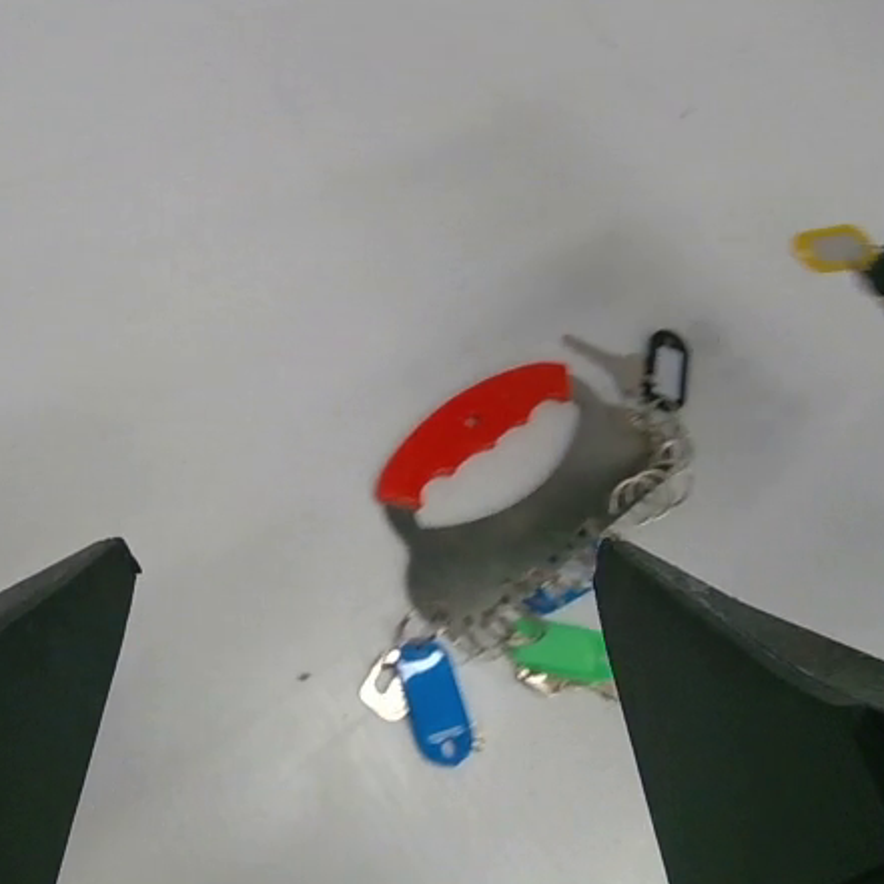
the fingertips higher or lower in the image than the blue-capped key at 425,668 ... higher
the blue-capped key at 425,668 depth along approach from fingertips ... 5 cm
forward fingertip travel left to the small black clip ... 22 cm
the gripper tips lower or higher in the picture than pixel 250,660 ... higher
